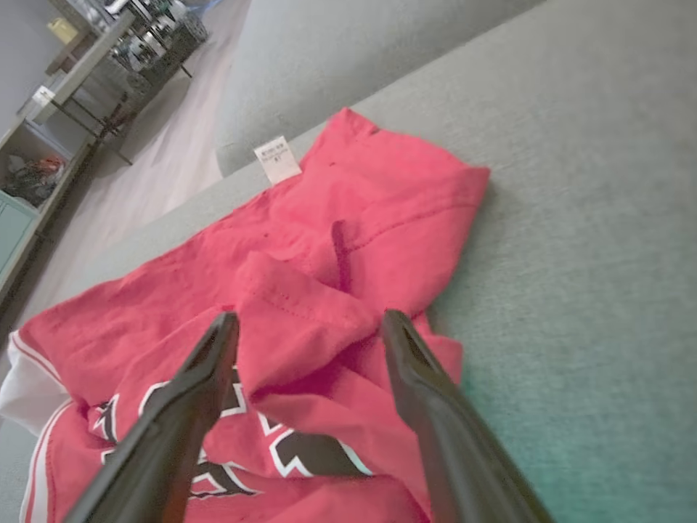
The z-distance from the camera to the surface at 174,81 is 2.21 meters.
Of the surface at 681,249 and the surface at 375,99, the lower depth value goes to the surface at 681,249.
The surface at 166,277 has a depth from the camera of 0.22 meters.
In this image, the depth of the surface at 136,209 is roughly 1.46 meters.
